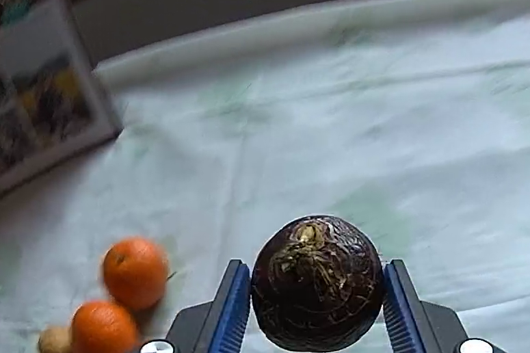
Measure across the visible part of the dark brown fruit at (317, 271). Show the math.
True size ≈ 4.2 cm
Edges: (317, 215), (317, 352)
Size in pixels = 352 - 215 = 137 px
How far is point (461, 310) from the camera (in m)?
0.173
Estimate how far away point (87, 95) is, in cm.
33.0
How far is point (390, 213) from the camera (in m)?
0.223
